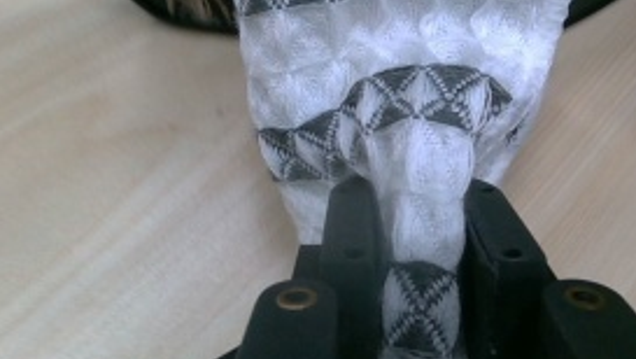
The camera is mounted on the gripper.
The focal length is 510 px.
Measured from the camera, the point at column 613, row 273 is 15.2 cm away.
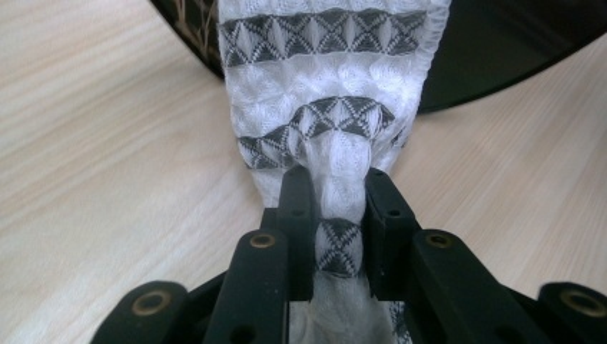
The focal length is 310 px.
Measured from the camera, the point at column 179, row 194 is 12.8 cm away.
